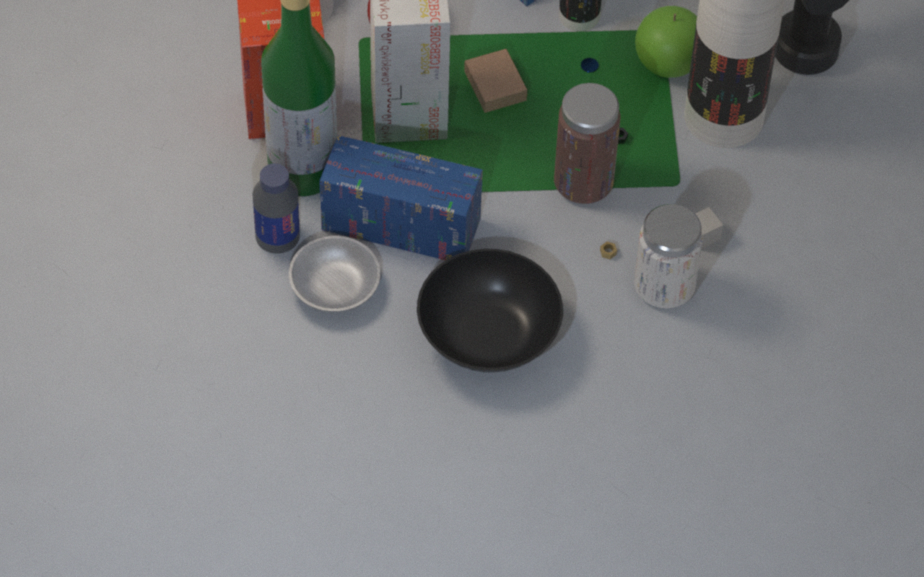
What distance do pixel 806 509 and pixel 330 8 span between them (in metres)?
0.805

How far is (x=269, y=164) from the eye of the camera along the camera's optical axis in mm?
3073

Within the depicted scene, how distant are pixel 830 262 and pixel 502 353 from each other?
37.1 centimetres

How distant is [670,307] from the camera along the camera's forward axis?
9.856 feet

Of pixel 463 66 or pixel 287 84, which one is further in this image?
pixel 463 66

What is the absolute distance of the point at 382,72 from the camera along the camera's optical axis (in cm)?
302.4

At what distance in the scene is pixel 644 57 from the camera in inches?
124.03

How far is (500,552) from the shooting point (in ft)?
9.327

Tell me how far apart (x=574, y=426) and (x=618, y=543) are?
0.465 feet

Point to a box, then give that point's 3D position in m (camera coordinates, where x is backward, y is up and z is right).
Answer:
[495,80], at (-3.152, 0.229, 0.037)

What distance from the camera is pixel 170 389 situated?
2943 millimetres

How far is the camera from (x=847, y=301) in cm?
302.1

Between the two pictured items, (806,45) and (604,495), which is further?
(806,45)

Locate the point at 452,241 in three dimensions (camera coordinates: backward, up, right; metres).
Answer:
(-3.008, 0.049, -0.009)

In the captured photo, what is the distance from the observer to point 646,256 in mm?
2949

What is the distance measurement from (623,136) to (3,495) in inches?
30.72

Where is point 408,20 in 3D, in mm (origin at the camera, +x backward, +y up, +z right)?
(-2965, 278, -56)
